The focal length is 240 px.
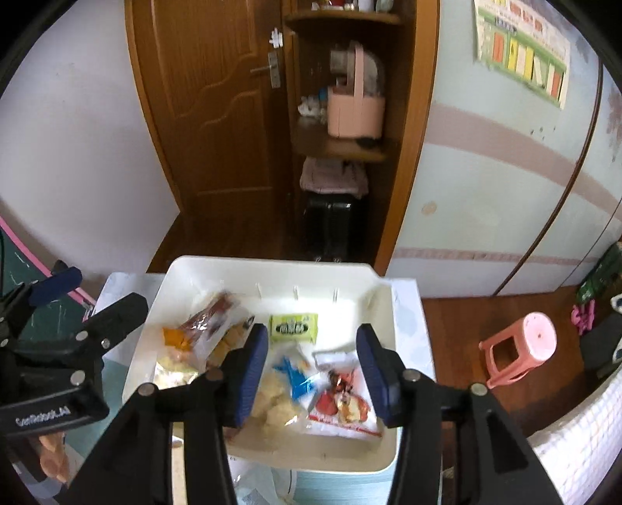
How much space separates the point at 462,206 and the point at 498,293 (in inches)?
31.15

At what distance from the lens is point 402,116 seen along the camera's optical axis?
1.541ft

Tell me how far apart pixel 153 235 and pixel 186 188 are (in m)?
0.390

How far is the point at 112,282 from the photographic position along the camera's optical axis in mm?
400

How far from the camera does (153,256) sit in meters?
1.245

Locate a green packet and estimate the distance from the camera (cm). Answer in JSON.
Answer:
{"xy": [294, 328], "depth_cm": 32.3}

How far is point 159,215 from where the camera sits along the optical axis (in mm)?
1277

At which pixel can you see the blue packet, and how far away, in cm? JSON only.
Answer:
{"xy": [294, 375], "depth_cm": 26.7}

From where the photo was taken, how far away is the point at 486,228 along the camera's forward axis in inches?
28.17

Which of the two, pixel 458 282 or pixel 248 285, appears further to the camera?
pixel 458 282

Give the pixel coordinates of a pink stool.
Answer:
[521, 350]

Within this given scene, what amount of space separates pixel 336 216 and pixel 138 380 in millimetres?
928

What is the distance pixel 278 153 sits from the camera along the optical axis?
3.922 feet

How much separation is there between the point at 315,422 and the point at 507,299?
1436 mm

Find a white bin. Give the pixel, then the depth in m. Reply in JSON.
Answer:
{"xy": [385, 307], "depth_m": 0.285}

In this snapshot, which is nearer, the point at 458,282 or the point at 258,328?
the point at 258,328

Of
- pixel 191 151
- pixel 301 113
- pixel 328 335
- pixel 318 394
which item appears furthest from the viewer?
pixel 191 151

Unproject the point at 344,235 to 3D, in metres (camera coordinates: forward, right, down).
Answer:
(1.085, 0.149, -0.145)

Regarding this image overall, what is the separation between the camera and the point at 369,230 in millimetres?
927

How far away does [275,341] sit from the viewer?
0.316 metres

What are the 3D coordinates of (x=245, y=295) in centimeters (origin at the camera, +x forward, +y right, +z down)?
(37.4, -10.7, 4.5)
